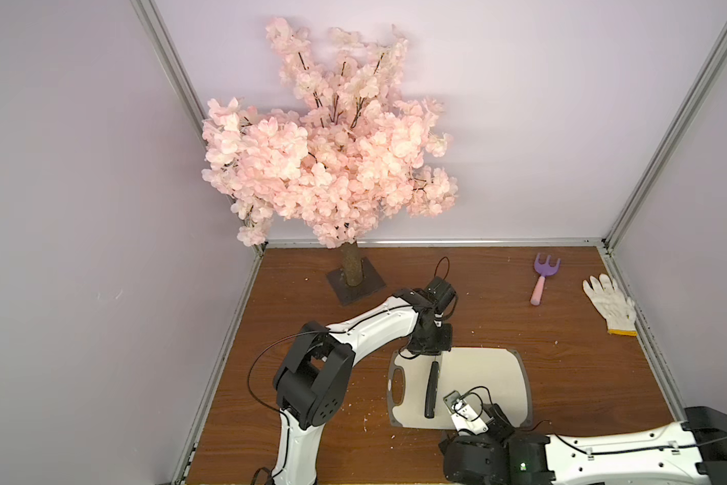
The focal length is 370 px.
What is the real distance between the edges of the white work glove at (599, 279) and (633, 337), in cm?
19.6
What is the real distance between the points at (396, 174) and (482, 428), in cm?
50.0
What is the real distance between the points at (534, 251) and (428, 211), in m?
0.558
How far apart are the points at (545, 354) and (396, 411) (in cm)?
41.6
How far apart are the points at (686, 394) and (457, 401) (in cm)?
69.5
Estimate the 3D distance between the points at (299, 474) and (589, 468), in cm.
44.9
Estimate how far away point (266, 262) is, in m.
1.202
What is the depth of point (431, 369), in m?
0.881
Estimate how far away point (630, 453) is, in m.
0.467
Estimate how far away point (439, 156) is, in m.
0.698
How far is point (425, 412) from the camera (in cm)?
81.8
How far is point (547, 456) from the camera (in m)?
0.520
